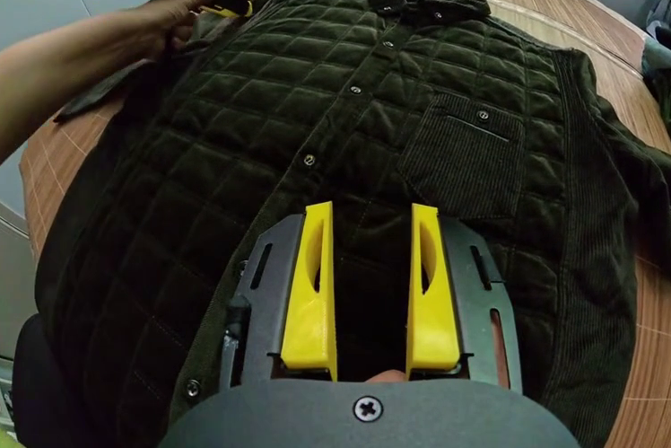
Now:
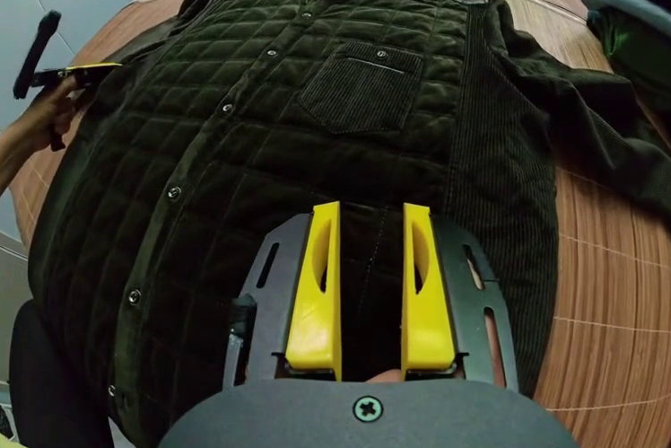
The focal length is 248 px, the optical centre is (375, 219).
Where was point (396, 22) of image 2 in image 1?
[489, 71]
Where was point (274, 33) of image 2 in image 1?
[352, 61]
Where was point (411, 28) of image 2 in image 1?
[505, 80]
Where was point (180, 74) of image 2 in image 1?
[234, 91]
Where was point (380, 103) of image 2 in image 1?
[495, 182]
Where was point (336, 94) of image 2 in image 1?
[447, 163]
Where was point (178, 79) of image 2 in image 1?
[230, 98]
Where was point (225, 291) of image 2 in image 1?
hidden
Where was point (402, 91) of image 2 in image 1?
[513, 167]
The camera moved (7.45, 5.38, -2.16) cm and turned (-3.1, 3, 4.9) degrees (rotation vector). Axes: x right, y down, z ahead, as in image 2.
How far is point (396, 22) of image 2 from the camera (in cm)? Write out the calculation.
In image 1: (489, 71)
Lens distortion: too large to triangulate
Depth by eye ≈ 25.1 cm
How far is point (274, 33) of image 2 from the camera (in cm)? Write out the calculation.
In image 1: (352, 61)
Lens distortion: too large to triangulate
Depth by eye ≈ 24.5 cm
